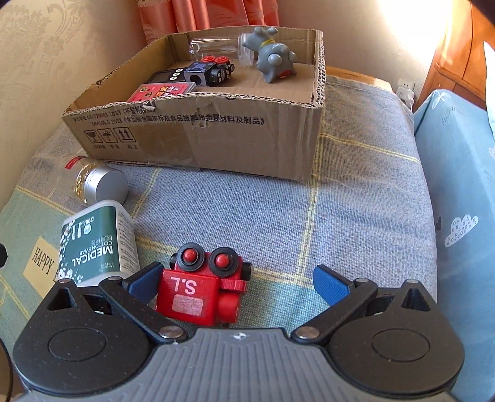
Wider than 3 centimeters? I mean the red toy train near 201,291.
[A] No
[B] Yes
B
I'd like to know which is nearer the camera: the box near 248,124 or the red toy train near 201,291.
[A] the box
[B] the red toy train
B
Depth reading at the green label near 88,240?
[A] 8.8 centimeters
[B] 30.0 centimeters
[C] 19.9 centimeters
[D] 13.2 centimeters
D
